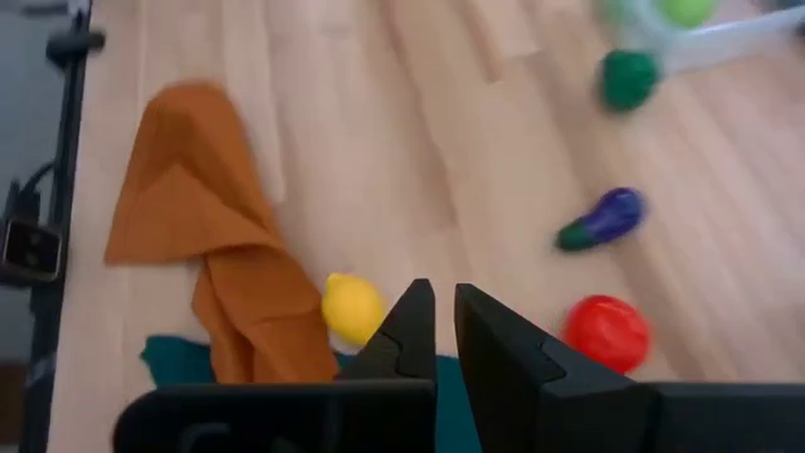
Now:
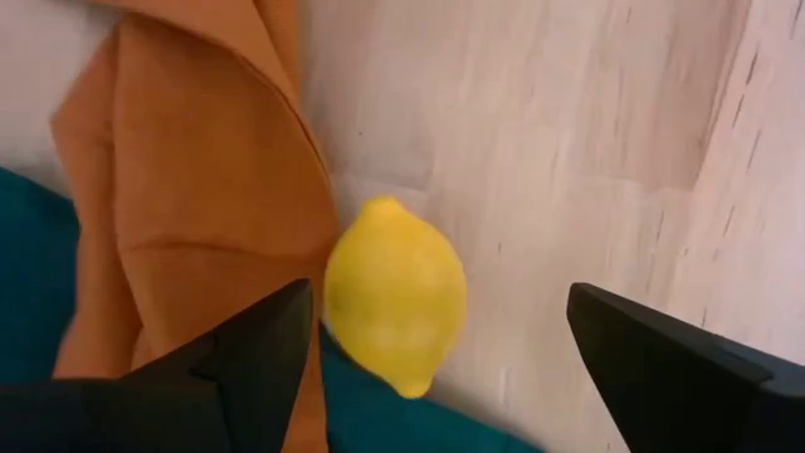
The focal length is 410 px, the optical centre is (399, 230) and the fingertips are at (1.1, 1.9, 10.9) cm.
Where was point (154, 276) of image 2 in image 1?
[261, 333]
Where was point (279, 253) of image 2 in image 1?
[301, 313]
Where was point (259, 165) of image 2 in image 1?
[282, 282]
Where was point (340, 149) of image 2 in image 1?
[312, 270]
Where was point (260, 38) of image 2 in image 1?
[265, 235]
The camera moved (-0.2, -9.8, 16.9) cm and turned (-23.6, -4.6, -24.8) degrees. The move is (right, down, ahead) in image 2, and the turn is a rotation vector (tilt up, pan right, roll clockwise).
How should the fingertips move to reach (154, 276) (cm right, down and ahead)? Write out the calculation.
Same point in image 1: (261, 333)
Lens distortion: small
Without the rotation = (261, 333) rotated by (23.6, 4.6, 24.8) degrees = (301, 106)
Shift in y = 106 − 276 = -170 px
Pixels from centre = 106 − 230 = -124 px
Depth = (focal length × move down − pixels from centre × move ahead) / shift = (410 × (-9.8) − (-124) × 16.9) / (-170) = (-4018 − (-2095.6)) / (-170) = -1922.4 / (-170) = 11.3 cm
Right of the camera = (x − centre x) × depth / focal length = (154 − 399) × 11.3 / 410 = -6.8 cm
Down from the camera = (y − centre y) × depth / focal length = (276 − 230) × 11.3 / 410 = 1.3 cm
From the fingertips = (right, down, depth) − fingertips = (-6.8, 1.3, 11.3) − (1.1, 1.9, 10.9) = (-7.9, -0.6, 0.4) cm
Would closing now pinch that exact spot? no
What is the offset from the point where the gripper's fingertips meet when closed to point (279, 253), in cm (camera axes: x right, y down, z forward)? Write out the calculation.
Same point in image 1: (301, 313)
Lens distortion: small
Without the rotation = (301, 313) rotated by (23.6, 4.6, 24.8) degrees = (344, 104)
Shift in y = 104 − 253 = -149 px
Pixels from centre = 104 − 230 = -126 px
Depth = (focal length × move down − pixels from centre × move ahead) / shift = (410 × (-9.8) − (-126) × 16.9) / (-149) = (-4018 − (-2129.4)) / (-149) = -1888.6 / (-149) = 12.7 cm
Right of the camera = (x − centre x) × depth / focal length = (279 − 399) × 12.7 / 410 = -3.7 cm
Down from the camera = (y − centre y) × depth / focal length = (253 − 230) × 12.7 / 410 = 0.7 cm
From the fingertips = (right, down, depth) − fingertips = (-3.7, 0.7, 12.7) − (1.1, 1.9, 10.9) = (-4.8, -1.2, 1.8) cm
Would closing now pinch that exact spot? no
